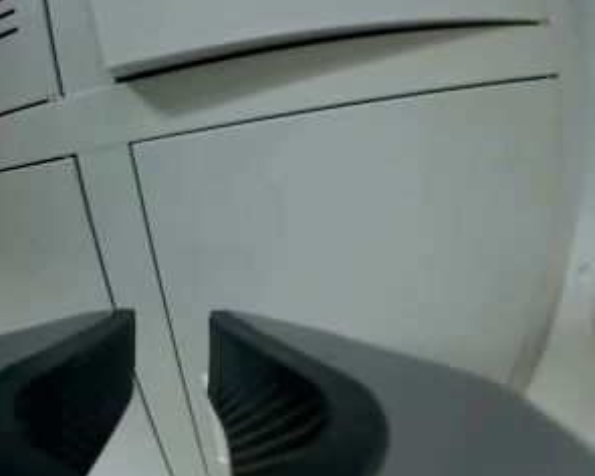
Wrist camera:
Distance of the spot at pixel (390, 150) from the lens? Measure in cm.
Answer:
15.3 centimetres
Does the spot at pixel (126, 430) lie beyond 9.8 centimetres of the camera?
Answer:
yes
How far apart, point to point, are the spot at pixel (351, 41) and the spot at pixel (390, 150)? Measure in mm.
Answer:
54 millimetres
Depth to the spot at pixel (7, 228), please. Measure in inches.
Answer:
4.7 inches
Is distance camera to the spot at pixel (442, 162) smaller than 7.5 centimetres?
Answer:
no
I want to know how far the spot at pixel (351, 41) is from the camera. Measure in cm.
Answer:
12.8 centimetres
